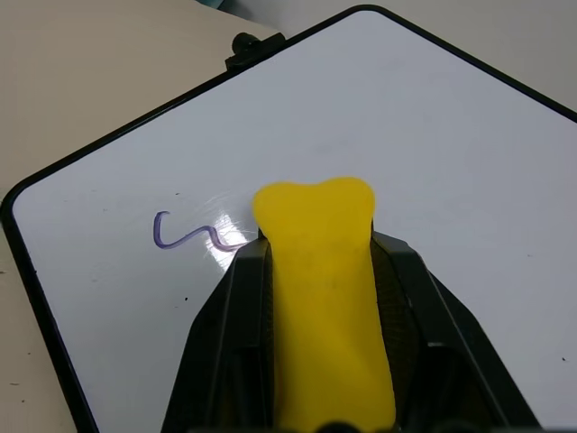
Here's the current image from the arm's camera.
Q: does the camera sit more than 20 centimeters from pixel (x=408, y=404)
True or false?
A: false
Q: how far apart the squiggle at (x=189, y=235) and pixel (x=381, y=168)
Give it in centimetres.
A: 7.4
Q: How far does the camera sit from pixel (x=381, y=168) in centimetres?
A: 13.2
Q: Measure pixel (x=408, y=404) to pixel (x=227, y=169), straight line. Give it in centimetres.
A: 9.8
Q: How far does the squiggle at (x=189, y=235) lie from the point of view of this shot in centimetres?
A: 12.3
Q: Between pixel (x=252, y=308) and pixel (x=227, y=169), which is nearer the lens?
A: pixel (x=252, y=308)
